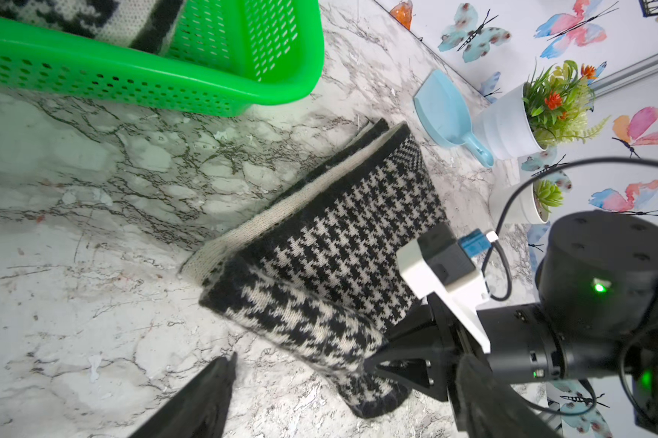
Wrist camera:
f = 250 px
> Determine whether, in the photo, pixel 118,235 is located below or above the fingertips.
Above
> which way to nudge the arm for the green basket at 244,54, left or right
Left
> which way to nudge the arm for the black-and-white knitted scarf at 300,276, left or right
Left
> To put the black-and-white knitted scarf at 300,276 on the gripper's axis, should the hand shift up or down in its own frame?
Down
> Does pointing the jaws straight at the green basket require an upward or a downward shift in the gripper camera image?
Up
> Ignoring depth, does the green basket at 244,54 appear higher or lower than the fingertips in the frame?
Higher
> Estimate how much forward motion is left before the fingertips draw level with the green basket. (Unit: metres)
0.249 m
